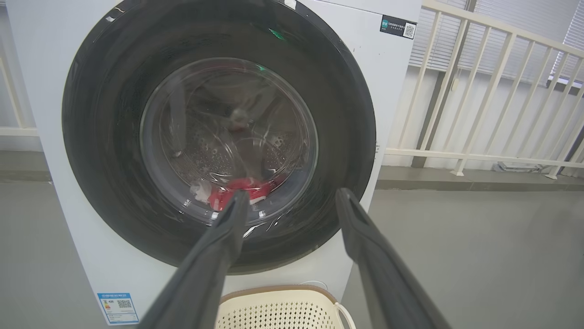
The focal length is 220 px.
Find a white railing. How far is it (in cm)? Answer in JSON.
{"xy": [538, 156], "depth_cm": 174.3}
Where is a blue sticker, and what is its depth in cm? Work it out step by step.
Pixel: (116, 302)
Edge pixels: (103, 309), (134, 307)
Apparent size = sqrt((134 - 103)**2 + (309 - 307)**2) = 31 px
Physical size ~ 7.0 cm
Distance from the camera = focal length * physical size / apparent size = 220 * 7.0 / 31 = 49.7 cm
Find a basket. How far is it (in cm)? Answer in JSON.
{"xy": [299, 306], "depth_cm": 55.2}
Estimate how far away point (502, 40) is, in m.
1.27
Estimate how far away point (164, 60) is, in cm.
30.1
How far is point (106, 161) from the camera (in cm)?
33.7
